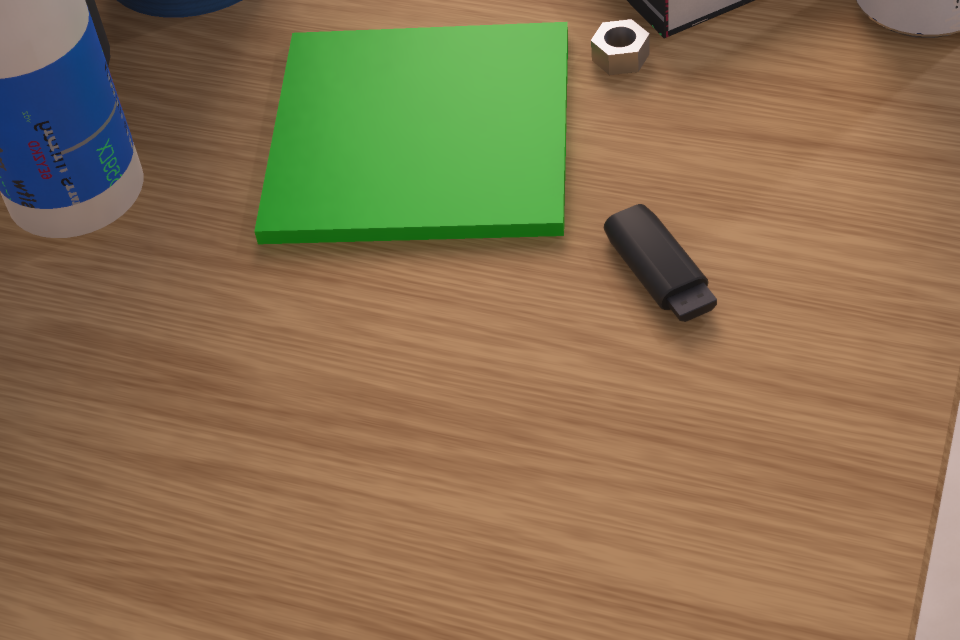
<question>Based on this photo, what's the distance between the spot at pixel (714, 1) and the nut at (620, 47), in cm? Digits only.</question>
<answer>4.8</answer>
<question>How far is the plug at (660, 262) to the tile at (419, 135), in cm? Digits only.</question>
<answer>11.1</answer>
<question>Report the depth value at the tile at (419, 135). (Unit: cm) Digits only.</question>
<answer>59.8</answer>
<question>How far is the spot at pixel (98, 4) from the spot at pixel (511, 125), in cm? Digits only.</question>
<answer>19.7</answer>
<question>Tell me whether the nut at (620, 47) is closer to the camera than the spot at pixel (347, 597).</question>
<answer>No.</answer>
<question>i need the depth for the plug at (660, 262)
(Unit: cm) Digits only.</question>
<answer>54.1</answer>
